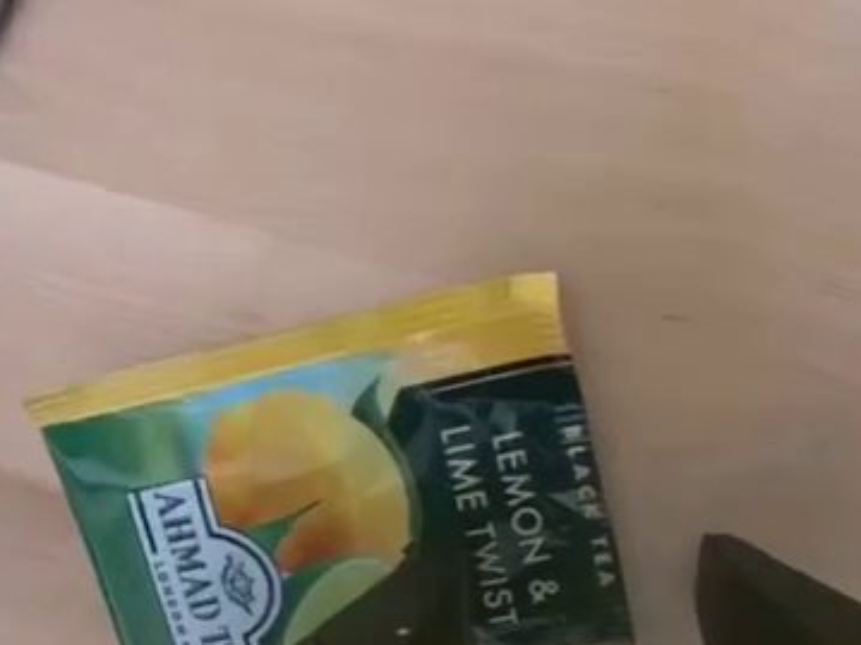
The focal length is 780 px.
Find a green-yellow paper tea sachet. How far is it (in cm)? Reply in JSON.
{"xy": [317, 447], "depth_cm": 10.2}
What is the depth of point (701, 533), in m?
0.101
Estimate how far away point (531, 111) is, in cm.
9.3
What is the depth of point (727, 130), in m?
0.091
